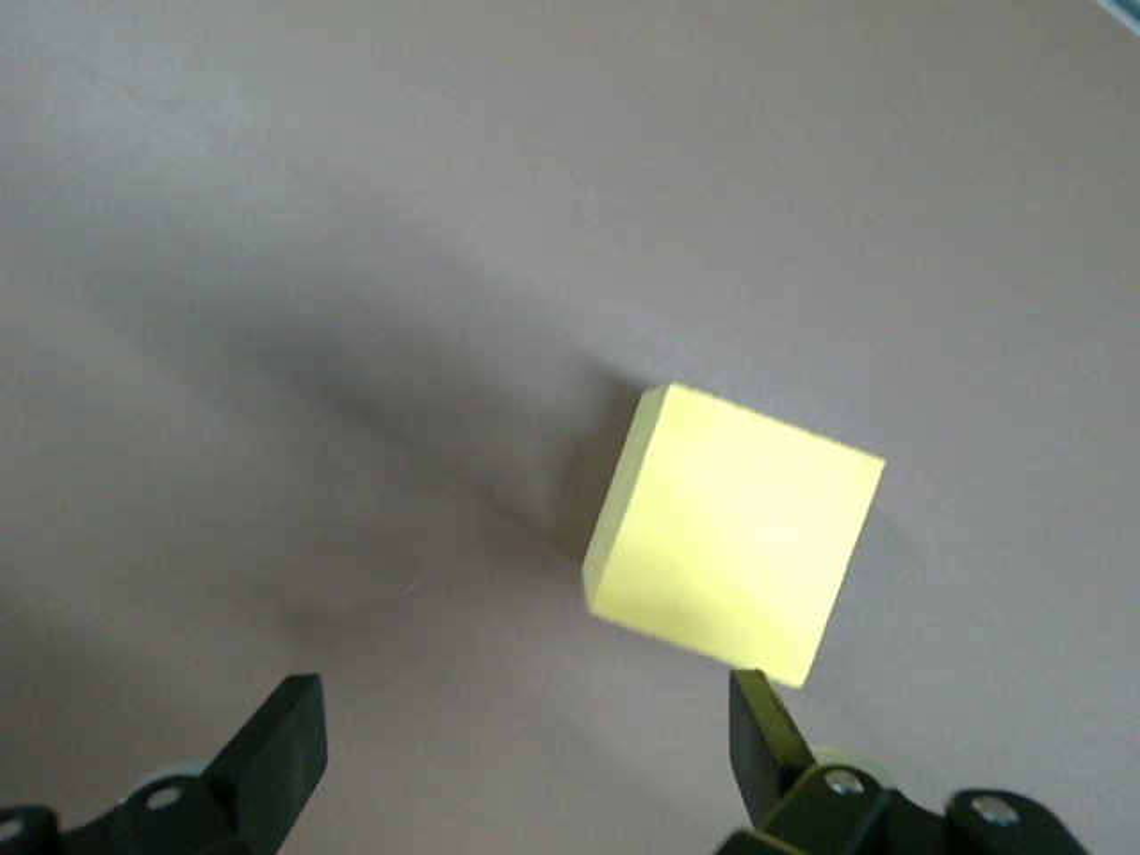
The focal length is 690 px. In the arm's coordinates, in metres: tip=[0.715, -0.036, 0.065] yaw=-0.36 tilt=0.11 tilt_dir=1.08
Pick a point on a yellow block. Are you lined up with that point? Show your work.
Yellow block: pixel (734, 512)
Where the gripper would land: (537, 607)
Gap right in the image ≈ 0.052 m
Gap up in the image ≈ 0.038 m
Image right, in the arm's axes = (cos(yaw), sin(yaw)) = (cos(-0.36), sin(-0.36)) = (0.936, -0.352)
Image up, in the arm's axes = (-sin(yaw), cos(yaw)) = (0.352, 0.936)
Move = gap right × image right + gap up × image up = 0.052 × (0.936, -0.352) + 0.038 × (0.352, 0.936) = (0.062, 0.017) m
New position = tip + move = (0.715, -0.036) + (0.062, 0.017) = (0.777, -0.019) m
Length of the move = √(0.062² + 0.017²) = 0.064 m
Lined up (within 0.02 m)? 0.064 ≥ 0.02, so no
